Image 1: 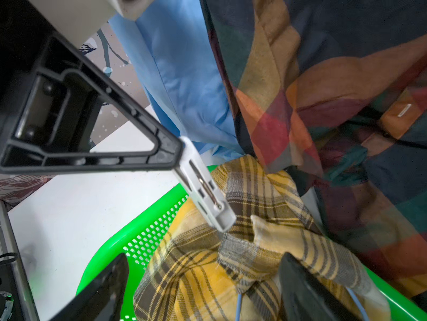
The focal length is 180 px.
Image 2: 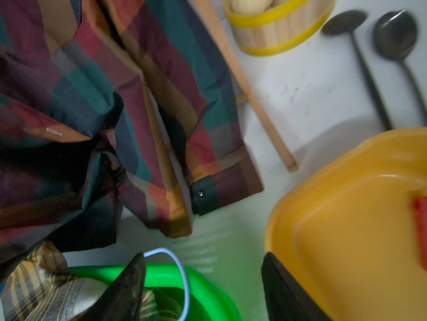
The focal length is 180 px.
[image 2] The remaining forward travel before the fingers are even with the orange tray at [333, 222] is 3.0 in.
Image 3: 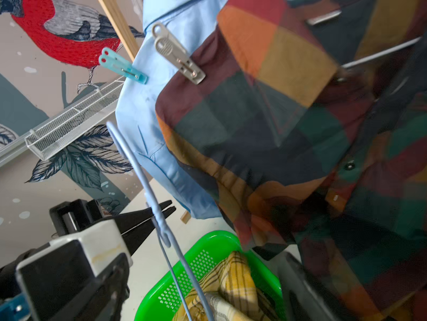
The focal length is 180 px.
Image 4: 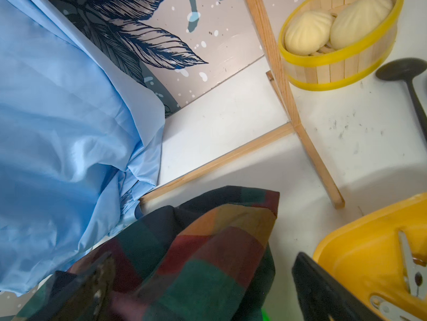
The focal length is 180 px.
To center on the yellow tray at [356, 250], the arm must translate right.
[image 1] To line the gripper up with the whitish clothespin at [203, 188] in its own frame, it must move 1.1 in up.
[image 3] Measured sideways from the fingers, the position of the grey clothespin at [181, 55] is 0.8 in left.
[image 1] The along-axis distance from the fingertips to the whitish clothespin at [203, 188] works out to 0.9 in.
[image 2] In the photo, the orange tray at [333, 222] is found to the right of the gripper.
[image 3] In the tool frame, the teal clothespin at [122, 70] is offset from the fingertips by 4.0 in left, 3.2 in up and 7.1 in forward.
